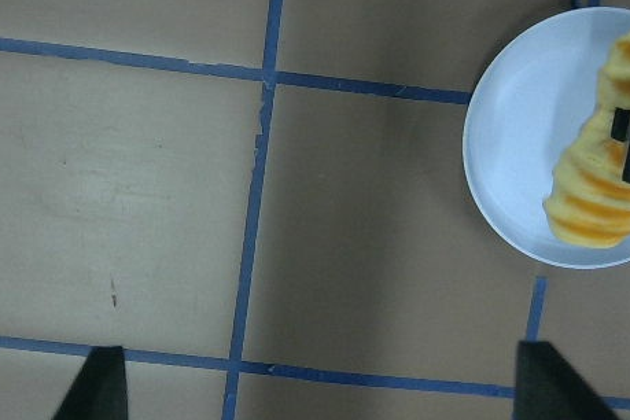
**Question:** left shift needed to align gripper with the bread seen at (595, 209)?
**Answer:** No

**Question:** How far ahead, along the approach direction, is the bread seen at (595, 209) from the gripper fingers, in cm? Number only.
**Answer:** 23.6

